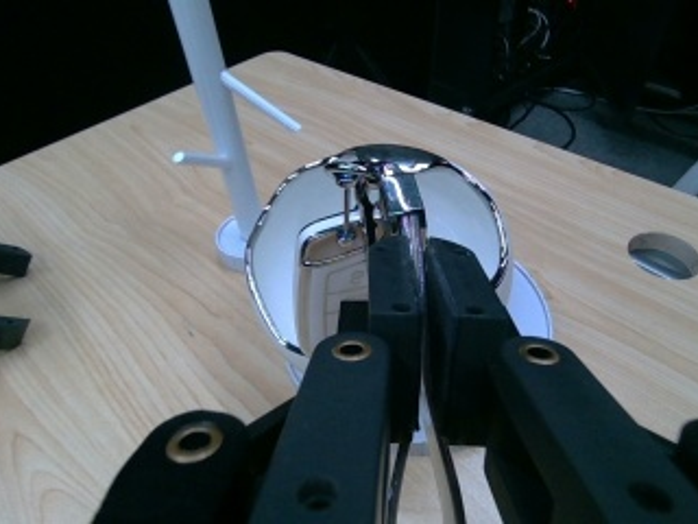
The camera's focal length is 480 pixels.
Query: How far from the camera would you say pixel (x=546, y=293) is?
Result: 0.317 meters
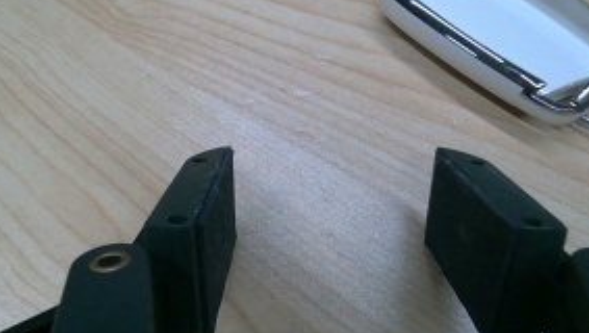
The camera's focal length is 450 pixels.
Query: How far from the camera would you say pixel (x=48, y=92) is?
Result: 0.131 meters
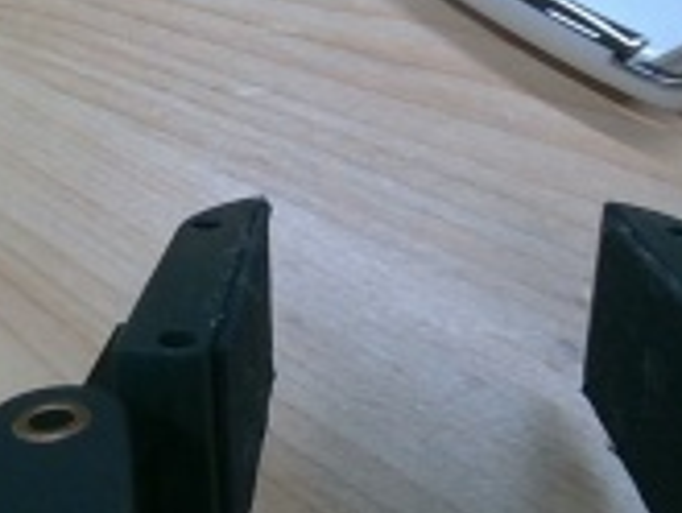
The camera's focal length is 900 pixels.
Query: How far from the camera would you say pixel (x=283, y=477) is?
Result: 0.117 meters
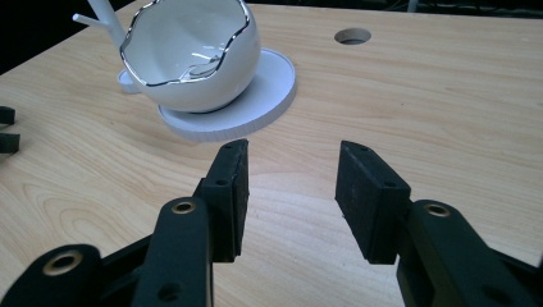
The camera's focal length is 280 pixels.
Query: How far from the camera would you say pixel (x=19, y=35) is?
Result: 0.717 meters
